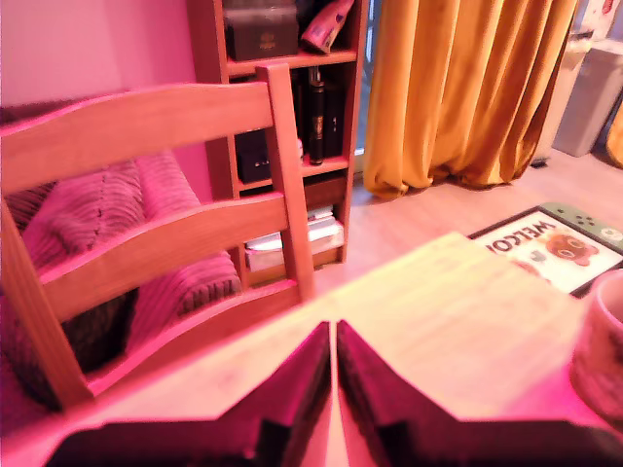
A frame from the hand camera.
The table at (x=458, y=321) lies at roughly 15.0 in from the camera.
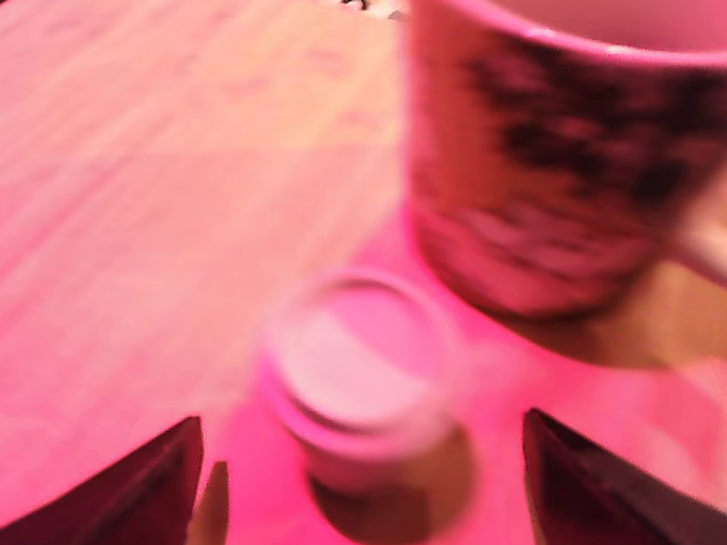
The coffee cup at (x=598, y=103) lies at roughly 4.4 in from the camera.
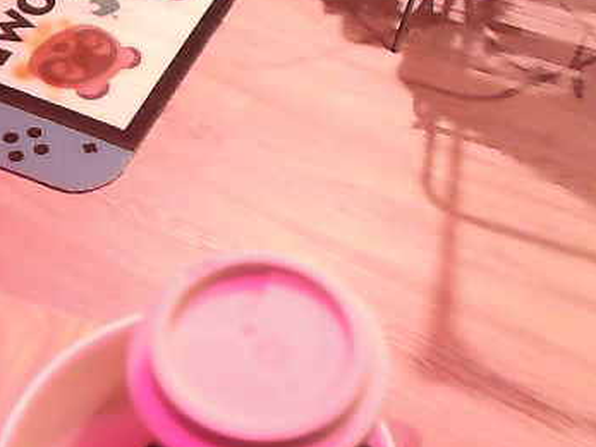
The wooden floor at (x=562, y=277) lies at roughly 50.3 in from the camera.
